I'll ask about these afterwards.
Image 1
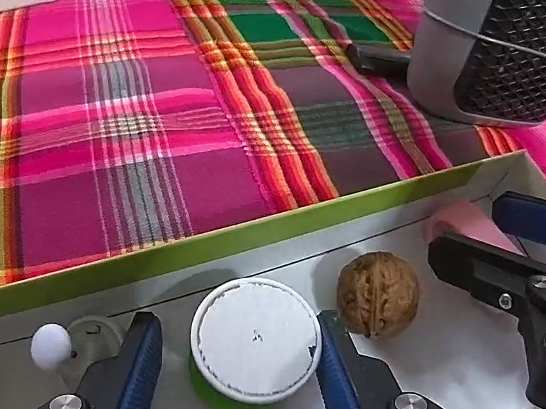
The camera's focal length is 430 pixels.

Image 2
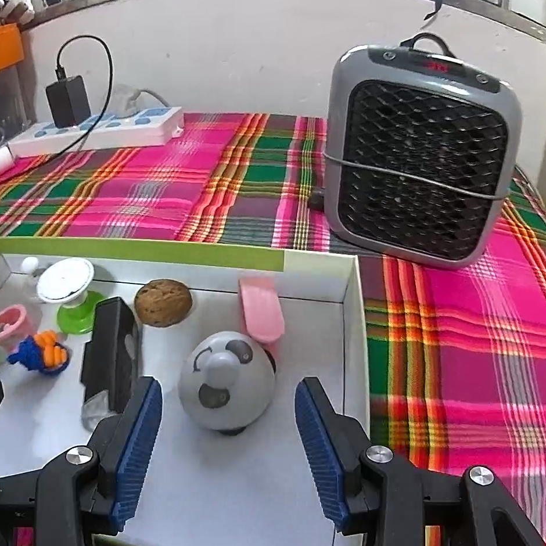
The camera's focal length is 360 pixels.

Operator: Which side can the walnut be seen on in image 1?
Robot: Right
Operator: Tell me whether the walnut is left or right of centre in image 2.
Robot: Left
